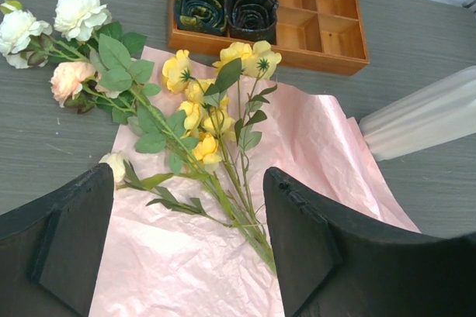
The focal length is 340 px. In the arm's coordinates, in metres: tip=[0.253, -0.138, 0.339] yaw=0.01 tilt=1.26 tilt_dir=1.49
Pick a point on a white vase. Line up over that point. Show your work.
White vase: at (467, 103)
Where the gripper would land: (125, 234)
Error right in the picture ≈ 0.376 m
Error up in the picture ≈ 0.142 m
Picture right, in the arm's axes = (cos(yaw), sin(yaw)) = (cos(0.01), sin(0.01)) = (1.000, 0.010)
Picture up, in the arm's axes = (-sin(yaw), cos(yaw)) = (-0.010, 1.000)
Move = error right × picture right + error up × picture up = 0.376 × (1.000, 0.010) + 0.142 × (-0.010, 1.000) = (0.375, 0.146) m
New position = tip + move = (0.253, -0.138) + (0.375, 0.146) = (0.628, 0.008) m
Distance to move = √(0.375² + 0.146²) = 0.402 m
Lined up to begin with (within 0.02 m)? 0.402 ≥ 0.02, so no
